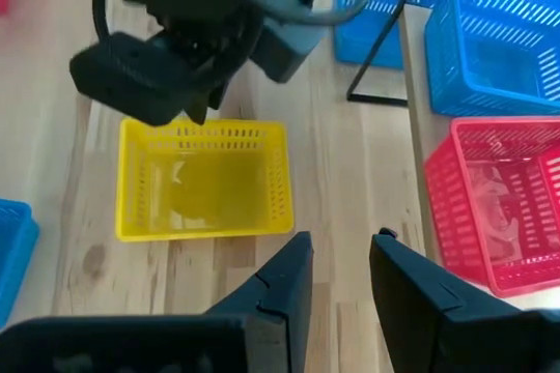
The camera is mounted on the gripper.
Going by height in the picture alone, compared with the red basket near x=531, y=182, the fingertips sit lower.
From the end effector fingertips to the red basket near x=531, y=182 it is 27.6 cm.
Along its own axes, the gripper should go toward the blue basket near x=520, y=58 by 20.5 cm right and 5.9 cm up.
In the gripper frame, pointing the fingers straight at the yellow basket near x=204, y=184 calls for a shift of 12.6 cm left and 7.0 cm down.
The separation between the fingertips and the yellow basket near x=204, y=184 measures 28.3 cm.
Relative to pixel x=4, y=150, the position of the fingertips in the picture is lower.
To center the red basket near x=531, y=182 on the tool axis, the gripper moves 19.2 cm right and 4.8 cm down.
